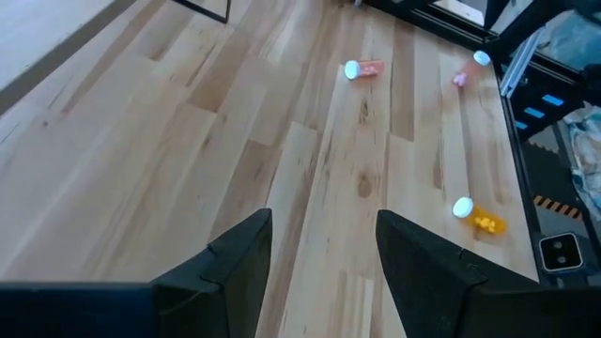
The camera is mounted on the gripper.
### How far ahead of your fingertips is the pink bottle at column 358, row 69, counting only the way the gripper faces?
38.0 centimetres.

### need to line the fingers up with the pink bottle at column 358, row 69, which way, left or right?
Right.

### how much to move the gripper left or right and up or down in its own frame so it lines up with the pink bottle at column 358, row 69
Right 7.1 centimetres / up 4.5 centimetres.

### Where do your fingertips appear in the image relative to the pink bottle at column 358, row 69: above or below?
Below.

